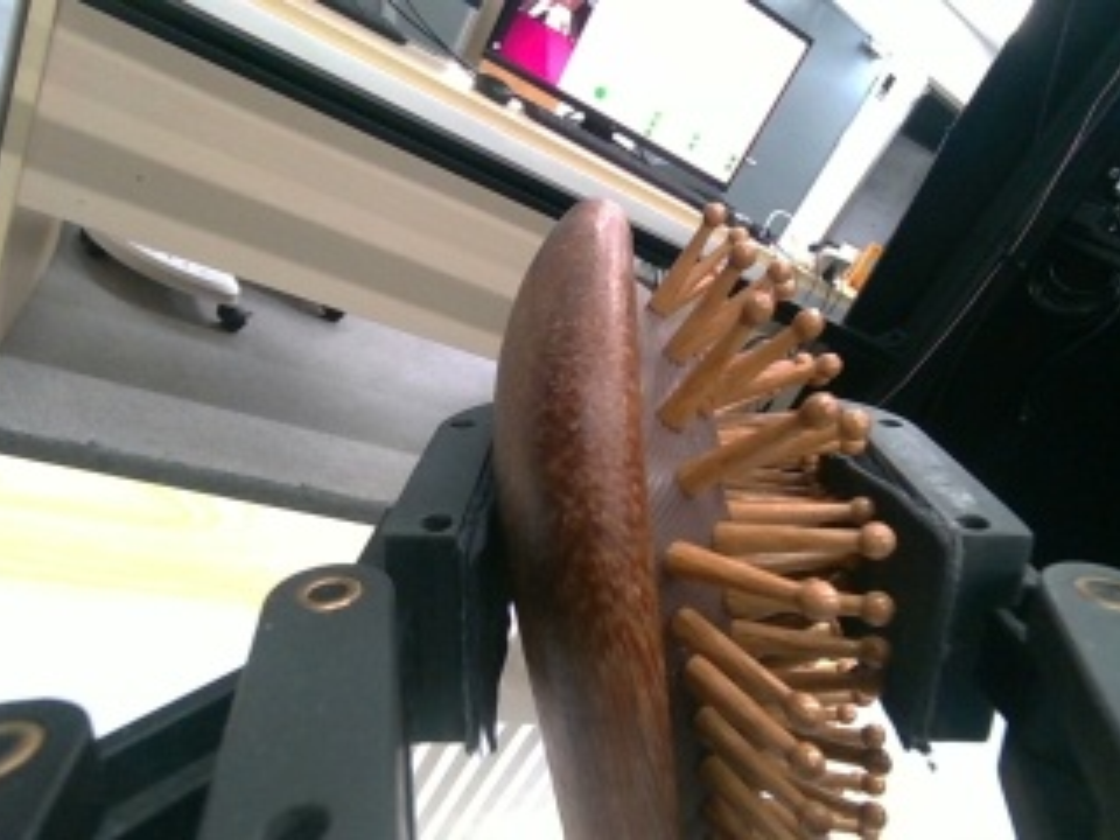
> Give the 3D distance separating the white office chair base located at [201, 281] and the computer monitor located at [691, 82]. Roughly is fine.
115 centimeters
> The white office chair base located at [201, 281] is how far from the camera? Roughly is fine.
166 centimeters
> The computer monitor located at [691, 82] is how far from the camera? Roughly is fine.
162 centimeters
